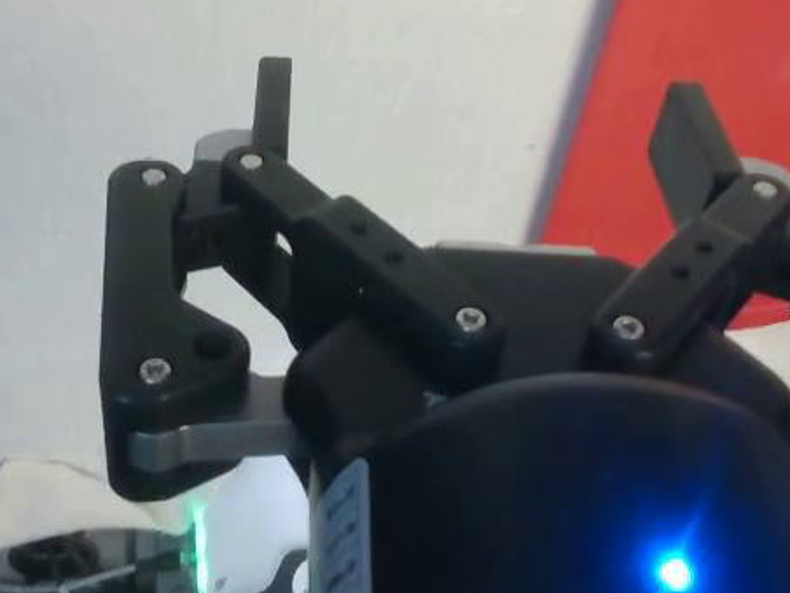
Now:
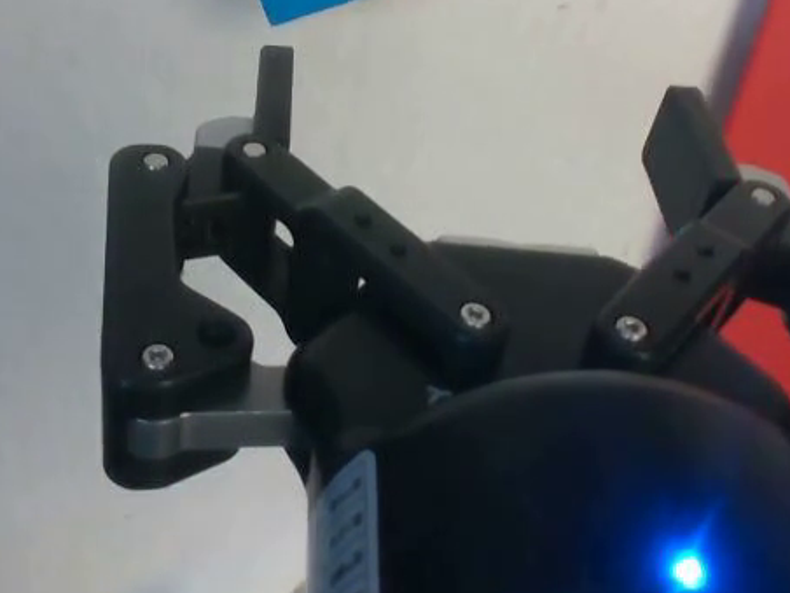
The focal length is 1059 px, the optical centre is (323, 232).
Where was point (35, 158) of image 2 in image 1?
[19, 61]
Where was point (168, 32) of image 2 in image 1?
out of view
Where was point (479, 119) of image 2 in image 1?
[407, 8]
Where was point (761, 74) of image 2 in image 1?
out of view
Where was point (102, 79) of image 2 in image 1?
out of view
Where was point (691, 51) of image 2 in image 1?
out of view
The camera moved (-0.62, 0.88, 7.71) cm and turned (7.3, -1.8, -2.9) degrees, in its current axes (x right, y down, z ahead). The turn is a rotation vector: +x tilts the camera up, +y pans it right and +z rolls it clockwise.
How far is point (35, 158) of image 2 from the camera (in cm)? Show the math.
In image 1: (19, 61)
Lens distortion: small
With the camera's turn undone = (19, 61) rotated by (-7.3, 1.8, 2.9) degrees = (64, 184)
Disparity in x = 64 - 35 = 29 px
Pixels from centre = 64 - 323 = -259 px
Depth = (focal length * move right - pixels from centre * move ahead) / disparity = (1059 * (-0.62) - (-259) * 7.71) / 29 = (-656.58 - (-1996.89)) / 29 = 1340.31 / 29 = 46.2 cm
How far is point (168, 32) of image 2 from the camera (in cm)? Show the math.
In image 1: out of view, so can't triangulate
Estimated depth ~ 43.9 cm
